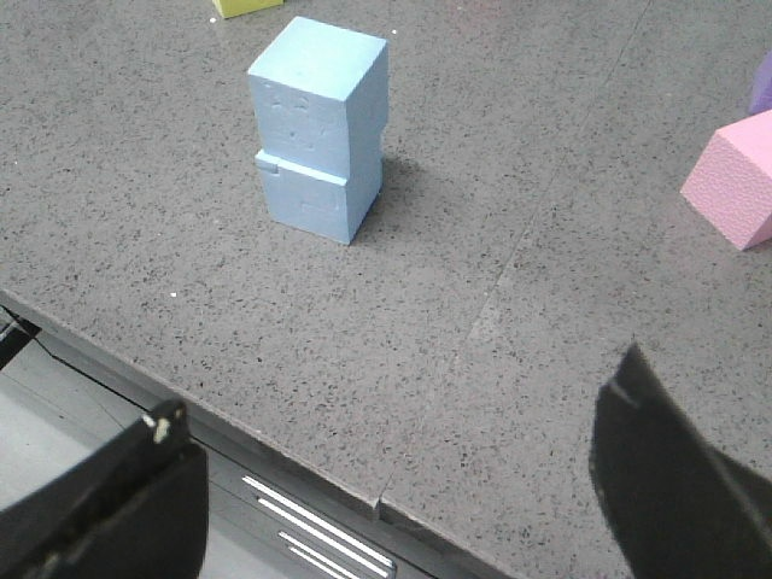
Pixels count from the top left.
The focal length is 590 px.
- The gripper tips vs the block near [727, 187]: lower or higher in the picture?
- Lower.
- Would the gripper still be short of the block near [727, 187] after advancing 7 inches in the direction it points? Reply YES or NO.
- YES.
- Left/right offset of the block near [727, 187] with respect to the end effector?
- Right by 8.7 inches.
